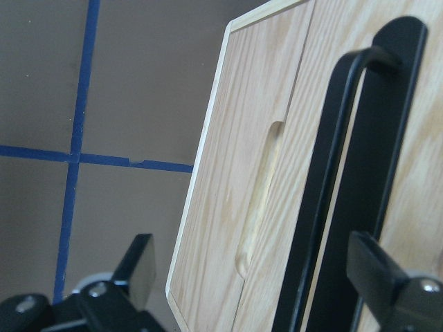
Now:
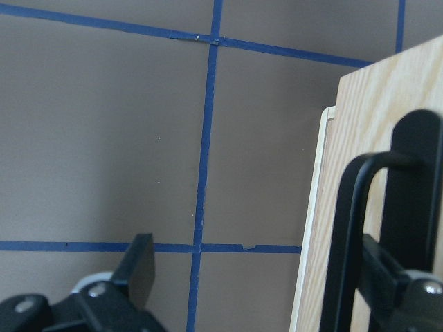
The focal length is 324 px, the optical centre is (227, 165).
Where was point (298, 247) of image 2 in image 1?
[190, 167]
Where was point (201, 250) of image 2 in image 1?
[80, 160]
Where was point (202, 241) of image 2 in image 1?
[81, 150]
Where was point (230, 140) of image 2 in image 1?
[120, 38]
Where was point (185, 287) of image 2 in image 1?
[59, 199]
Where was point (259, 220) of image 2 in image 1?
[150, 134]
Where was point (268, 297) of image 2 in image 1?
[154, 214]
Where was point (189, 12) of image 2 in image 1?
out of view
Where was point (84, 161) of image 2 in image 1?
out of view
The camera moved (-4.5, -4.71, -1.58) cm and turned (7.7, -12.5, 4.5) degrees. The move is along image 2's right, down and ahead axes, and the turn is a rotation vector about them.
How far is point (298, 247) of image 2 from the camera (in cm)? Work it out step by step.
Same point in image 1: (190, 167)
Lens distortion: small
With the camera's turn undone = (190, 167) rotated by (-7.7, 12.5, -4.5) degrees = (263, 211)
Disparity in y = 211 - 247 = -36 px
Pixels from centre = 211 - 165 = 46 px
Depth = (focal length × move down - pixels from centre × move ahead) / disparity = (324 × (-4.71) - 46 × (-1.58)) / (-36) = (-1526.04 - (-72.68)) / (-36) = -1453.36 / (-36) = 40.4 cm
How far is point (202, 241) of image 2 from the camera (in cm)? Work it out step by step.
Same point in image 1: (81, 150)
Lens distortion: small
With the camera's turn undone = (81, 150) rotated by (-7.7, 12.5, -4.5) degrees = (160, 201)
Disparity in x = 160 - 202 = -42 px
Pixels from centre = 160 - 227 = -67 px
Depth = (focal length × move right - pixels from centre × move ahead) / disparity = (324 × (-4.5) - (-67) × (-1.58)) / (-42) = (-1458 - 105.86) / (-42) = -1563.86 / (-42) = 37.2 cm
